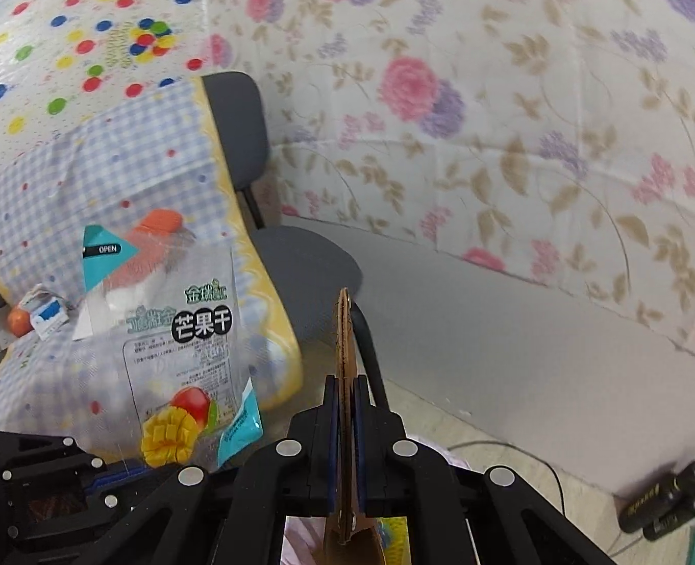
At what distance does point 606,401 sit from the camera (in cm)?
37.3

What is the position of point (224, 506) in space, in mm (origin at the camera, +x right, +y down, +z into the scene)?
(-32, 56, 61)

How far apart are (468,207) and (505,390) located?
36.0 centimetres

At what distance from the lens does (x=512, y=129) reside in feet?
1.13

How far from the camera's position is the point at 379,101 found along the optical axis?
467 millimetres

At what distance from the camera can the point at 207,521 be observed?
0.05m

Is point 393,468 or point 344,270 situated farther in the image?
point 344,270

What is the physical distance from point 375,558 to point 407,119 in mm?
525

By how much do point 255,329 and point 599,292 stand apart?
452 mm

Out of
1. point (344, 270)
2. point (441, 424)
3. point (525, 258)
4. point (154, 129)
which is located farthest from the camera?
point (441, 424)

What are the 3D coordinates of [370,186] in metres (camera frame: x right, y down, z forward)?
(0.043, -0.179, 0.569)

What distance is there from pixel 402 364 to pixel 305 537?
49.6 centimetres

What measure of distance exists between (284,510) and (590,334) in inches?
19.53

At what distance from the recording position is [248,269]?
41.7 centimetres

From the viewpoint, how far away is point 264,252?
0.46 metres

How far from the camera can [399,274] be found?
61.9 centimetres

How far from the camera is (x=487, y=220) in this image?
0.44m

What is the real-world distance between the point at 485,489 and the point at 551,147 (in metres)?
0.41

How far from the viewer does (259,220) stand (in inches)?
24.54

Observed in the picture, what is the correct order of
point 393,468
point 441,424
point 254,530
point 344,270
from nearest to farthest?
point 254,530
point 393,468
point 344,270
point 441,424

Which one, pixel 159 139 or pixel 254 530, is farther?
pixel 159 139

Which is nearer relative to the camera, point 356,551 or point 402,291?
point 356,551

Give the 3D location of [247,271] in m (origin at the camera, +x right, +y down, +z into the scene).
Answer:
(-0.134, -0.016, 0.410)
